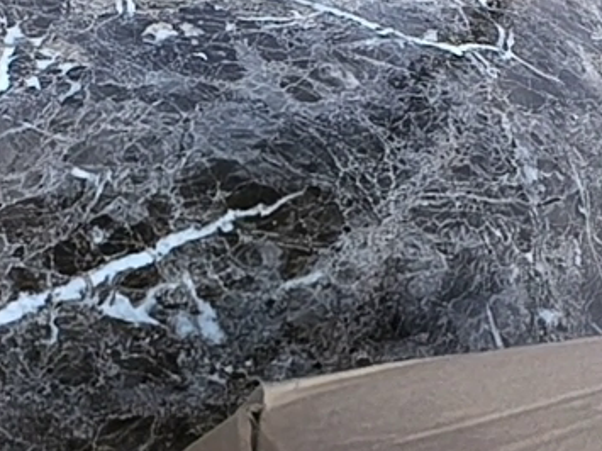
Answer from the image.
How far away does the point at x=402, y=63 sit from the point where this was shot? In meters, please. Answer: 0.298 m
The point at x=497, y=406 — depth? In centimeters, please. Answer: 10.7 cm
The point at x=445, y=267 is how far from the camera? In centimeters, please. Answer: 24.9 cm
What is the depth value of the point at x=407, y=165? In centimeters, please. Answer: 26.6 cm
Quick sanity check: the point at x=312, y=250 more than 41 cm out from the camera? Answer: no
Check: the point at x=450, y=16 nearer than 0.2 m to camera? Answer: no
